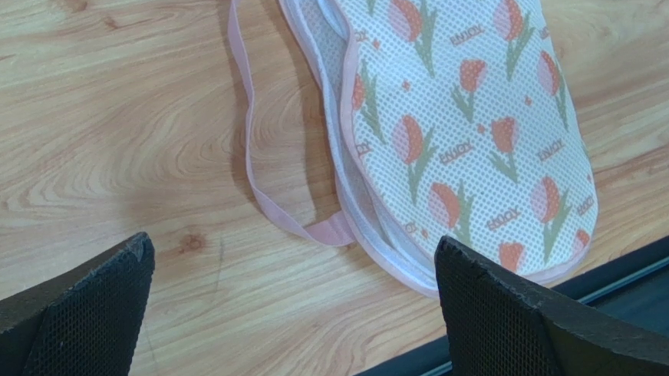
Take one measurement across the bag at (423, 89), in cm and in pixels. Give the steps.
Physical size ≈ 20.6 cm
Edge pixels: (247, 114), (560, 71)
Apparent size = √((560 - 247)² + (114 - 71)²) = 316 px
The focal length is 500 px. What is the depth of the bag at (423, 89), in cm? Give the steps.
Distance from the camera = focal length × physical size / apparent size = 500 × 20.6 / 316 = 32.6 cm
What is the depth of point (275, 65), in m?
0.32
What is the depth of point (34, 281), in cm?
28.2
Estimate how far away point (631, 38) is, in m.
0.40
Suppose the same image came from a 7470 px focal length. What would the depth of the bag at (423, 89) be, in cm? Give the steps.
Distance from the camera = focal length × physical size / apparent size = 7470 × 20.6 / 316 = 487.0 cm
